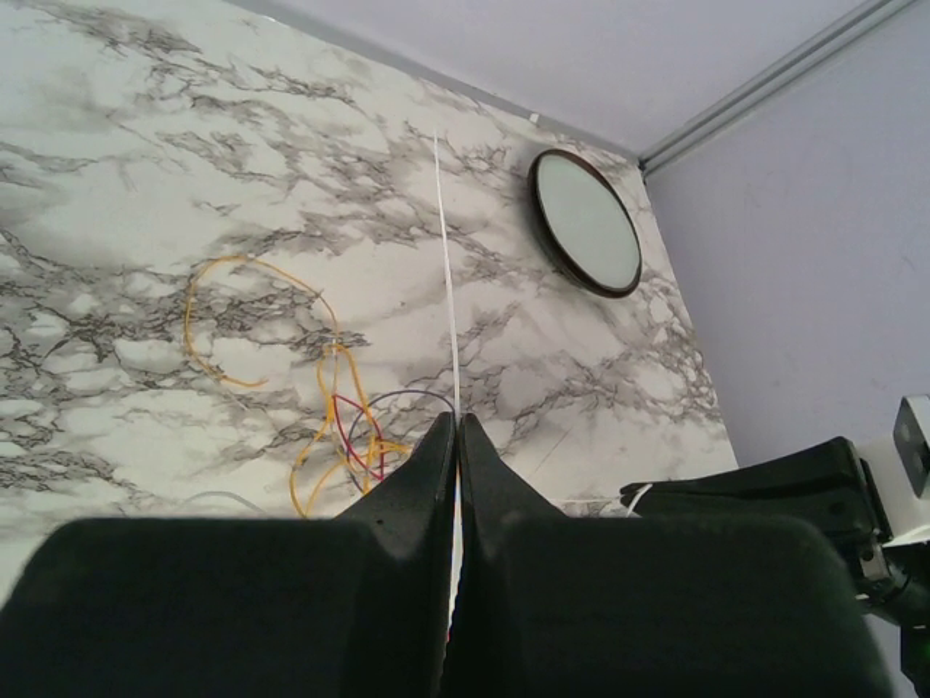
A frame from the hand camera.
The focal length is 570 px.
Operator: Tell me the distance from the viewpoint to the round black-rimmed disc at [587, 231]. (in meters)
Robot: 0.705
